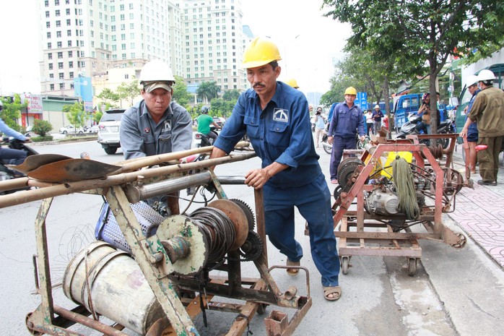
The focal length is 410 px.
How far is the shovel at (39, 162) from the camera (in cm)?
170.5
